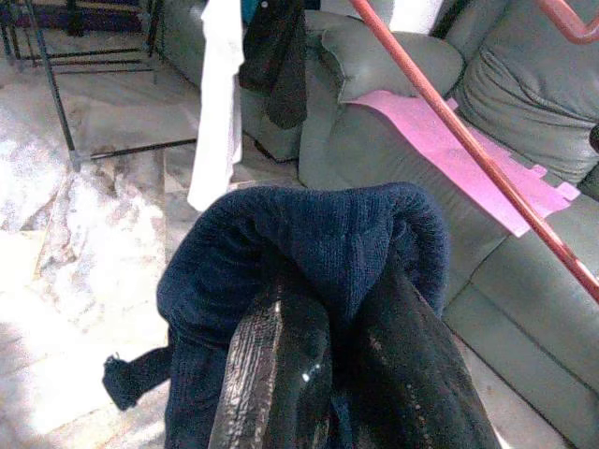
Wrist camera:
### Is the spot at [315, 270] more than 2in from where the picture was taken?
yes

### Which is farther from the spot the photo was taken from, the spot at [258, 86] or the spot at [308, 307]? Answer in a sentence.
Seen from the camera, of the spot at [258, 86] and the spot at [308, 307] the further one is the spot at [258, 86].

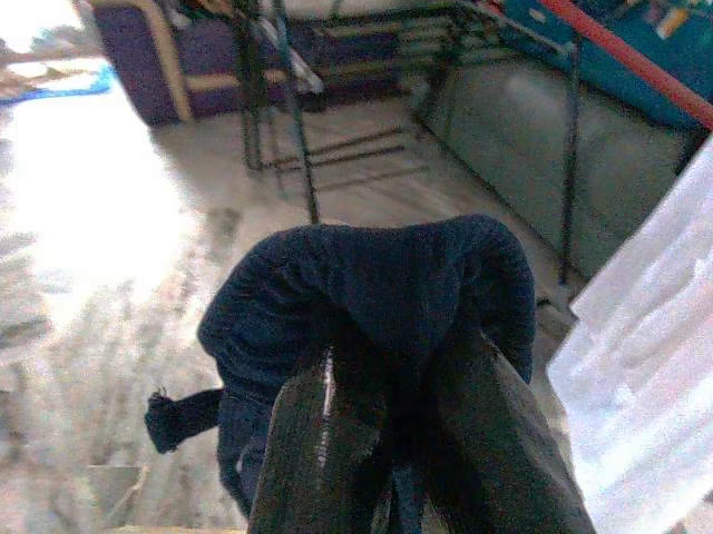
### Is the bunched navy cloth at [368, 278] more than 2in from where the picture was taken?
yes

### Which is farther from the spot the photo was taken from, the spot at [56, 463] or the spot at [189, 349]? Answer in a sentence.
Seen from the camera, of the spot at [56, 463] and the spot at [189, 349] the further one is the spot at [189, 349].

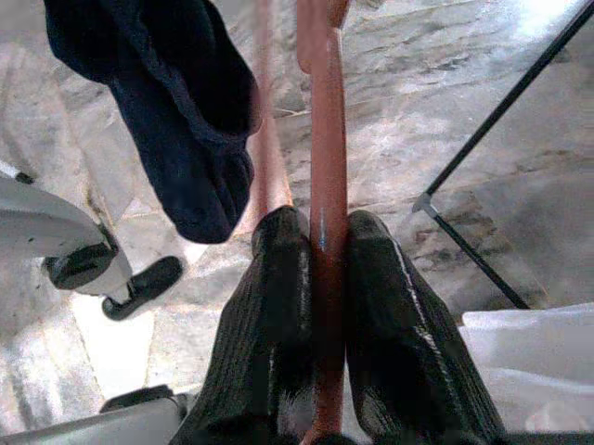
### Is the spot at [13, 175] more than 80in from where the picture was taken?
no

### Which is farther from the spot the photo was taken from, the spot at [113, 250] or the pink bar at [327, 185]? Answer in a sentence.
Seen from the camera, of the spot at [113, 250] and the pink bar at [327, 185] the further one is the spot at [113, 250].

